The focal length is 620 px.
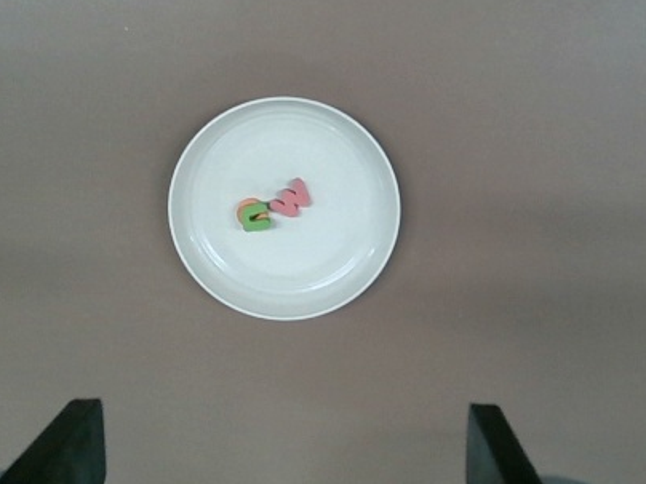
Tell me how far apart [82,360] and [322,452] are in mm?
249

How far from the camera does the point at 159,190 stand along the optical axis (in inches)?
21.67

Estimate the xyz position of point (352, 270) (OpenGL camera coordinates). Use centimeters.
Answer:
(2.7, -2.5, -55.9)

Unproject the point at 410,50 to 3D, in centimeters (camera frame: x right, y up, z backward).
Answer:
(7.4, 16.2, -51.1)

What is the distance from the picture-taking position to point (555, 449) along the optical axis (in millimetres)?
622

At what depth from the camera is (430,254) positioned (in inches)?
22.22

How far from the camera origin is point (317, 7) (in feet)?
1.64

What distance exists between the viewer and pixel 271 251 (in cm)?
56.0

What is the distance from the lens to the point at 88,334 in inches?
23.36

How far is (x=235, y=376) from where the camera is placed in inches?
23.81

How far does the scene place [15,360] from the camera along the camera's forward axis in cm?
60.2

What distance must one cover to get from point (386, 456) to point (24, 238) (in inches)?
15.79

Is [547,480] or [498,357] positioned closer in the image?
[498,357]

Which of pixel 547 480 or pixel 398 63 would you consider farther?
pixel 547 480

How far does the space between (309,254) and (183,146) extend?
147mm

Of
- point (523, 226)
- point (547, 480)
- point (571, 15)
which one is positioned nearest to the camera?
point (571, 15)

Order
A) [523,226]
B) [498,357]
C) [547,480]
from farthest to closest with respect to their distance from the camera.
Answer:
1. [547,480]
2. [498,357]
3. [523,226]

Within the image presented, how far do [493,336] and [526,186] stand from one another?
14.6cm

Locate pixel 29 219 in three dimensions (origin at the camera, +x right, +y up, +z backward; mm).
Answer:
(-264, 21, -559)

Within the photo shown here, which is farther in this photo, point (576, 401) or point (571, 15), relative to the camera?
point (576, 401)

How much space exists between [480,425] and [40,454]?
0.299 feet

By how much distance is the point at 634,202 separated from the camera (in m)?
0.55

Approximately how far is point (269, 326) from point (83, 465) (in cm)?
44.6
